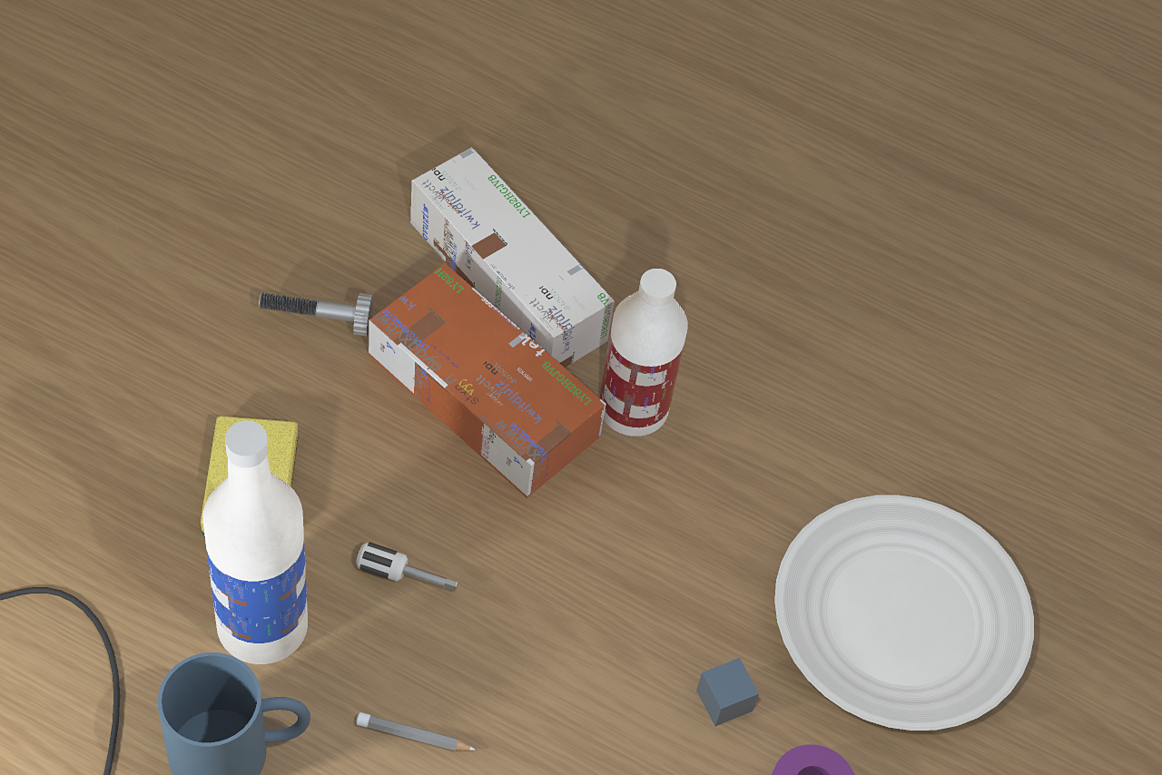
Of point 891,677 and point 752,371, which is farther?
point 752,371

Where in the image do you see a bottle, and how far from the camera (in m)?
(256, 554), 1.628 m

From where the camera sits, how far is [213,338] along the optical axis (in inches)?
76.97

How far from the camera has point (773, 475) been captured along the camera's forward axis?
6.322 ft

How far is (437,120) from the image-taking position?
2.114 metres

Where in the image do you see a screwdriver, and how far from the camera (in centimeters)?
[396,566], 181.9 centimeters

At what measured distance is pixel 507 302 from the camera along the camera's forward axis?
6.404 ft

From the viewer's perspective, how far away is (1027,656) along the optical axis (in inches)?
71.98

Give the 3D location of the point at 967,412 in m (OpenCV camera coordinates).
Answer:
(0.356, 0.023, 1.982)

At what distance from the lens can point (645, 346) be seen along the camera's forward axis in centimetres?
182.0

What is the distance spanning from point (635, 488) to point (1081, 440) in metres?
0.420

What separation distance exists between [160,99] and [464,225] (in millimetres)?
358

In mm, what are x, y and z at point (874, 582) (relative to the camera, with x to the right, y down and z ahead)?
(256, 170, 1873)

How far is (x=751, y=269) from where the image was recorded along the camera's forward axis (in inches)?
80.66

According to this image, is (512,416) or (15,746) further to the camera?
(512,416)

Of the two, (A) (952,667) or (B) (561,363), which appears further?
(B) (561,363)

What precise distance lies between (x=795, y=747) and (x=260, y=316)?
627 mm

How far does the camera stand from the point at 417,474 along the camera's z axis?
189.7 cm

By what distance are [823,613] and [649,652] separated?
15.6 centimetres
